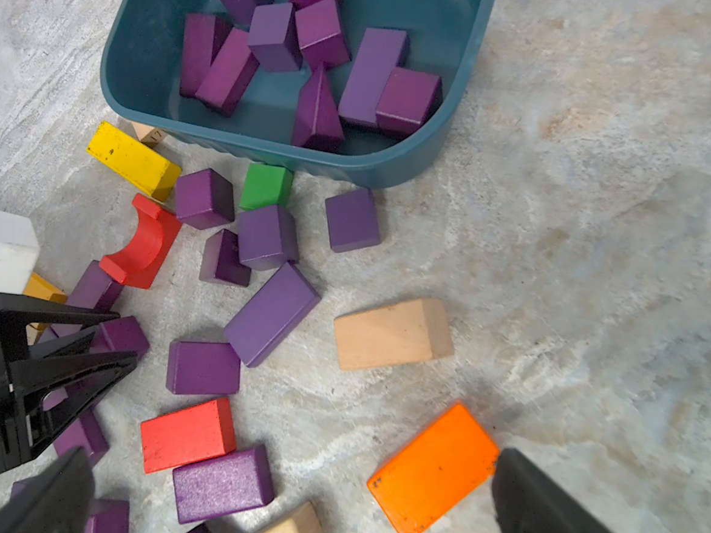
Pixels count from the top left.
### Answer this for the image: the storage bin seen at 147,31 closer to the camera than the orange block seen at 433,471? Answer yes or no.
No.

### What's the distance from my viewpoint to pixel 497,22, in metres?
Around 0.269 metres.

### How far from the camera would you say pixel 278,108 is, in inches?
Around 11.8 inches.

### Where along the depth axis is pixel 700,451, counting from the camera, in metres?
Around 0.215 metres.

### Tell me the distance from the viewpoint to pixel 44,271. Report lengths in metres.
Around 0.334 metres.

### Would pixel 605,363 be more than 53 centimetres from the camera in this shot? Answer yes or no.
No.

